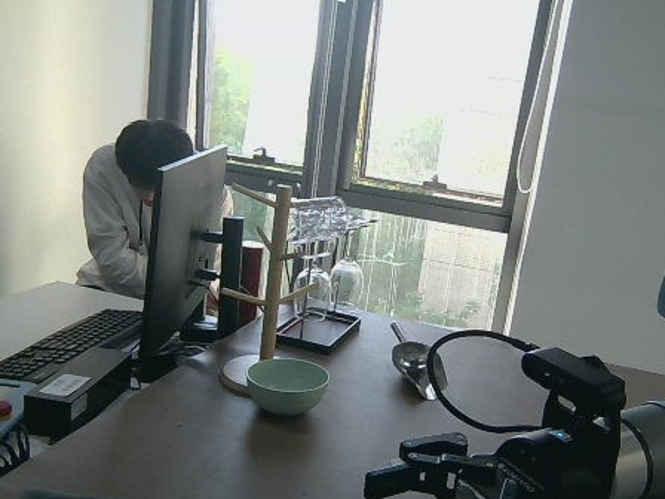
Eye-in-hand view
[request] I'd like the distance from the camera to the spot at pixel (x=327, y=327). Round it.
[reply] The camera sees the spot at pixel (x=327, y=327) at a depth of 1.47m.
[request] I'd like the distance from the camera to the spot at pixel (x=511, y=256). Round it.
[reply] The camera sees the spot at pixel (x=511, y=256) at a depth of 2.79m.
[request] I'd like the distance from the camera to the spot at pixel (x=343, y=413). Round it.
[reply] The camera sees the spot at pixel (x=343, y=413) at a depth of 1.12m.
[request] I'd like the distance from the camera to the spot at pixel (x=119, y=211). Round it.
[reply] The camera sees the spot at pixel (x=119, y=211) at a depth of 2.08m.
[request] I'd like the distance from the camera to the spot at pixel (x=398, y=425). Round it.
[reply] The camera sees the spot at pixel (x=398, y=425) at a depth of 1.09m.
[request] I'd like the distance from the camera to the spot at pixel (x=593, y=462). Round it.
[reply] The camera sees the spot at pixel (x=593, y=462) at a depth of 0.53m.
